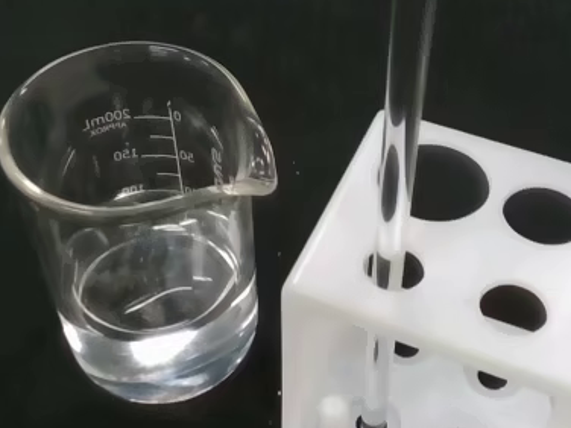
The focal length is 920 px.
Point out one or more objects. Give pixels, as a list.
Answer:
- glass rod [401, 122]

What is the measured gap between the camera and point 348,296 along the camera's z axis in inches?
8.85

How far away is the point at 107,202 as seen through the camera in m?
0.311

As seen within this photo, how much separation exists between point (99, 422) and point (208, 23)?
20.7cm

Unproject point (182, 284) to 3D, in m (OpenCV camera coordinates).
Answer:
(-0.031, 0.021, 0.281)

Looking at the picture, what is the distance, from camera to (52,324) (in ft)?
1.071

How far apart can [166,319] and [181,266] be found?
0.65 inches

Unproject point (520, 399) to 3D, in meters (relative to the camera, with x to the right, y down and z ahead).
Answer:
(0.076, 0.061, 0.300)

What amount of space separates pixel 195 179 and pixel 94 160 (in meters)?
0.034

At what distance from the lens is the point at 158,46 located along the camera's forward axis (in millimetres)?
270

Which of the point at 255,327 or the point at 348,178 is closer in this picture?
the point at 348,178

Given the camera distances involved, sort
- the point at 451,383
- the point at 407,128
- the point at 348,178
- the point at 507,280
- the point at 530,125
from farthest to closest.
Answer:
the point at 530,125, the point at 451,383, the point at 348,178, the point at 507,280, the point at 407,128

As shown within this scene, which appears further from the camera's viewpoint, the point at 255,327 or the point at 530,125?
the point at 530,125

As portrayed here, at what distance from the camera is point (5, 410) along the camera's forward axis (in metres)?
0.305

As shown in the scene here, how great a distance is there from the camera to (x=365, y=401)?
0.924ft

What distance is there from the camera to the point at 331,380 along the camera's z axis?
25.9 centimetres

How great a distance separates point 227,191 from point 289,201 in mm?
130

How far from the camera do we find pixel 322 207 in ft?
1.184
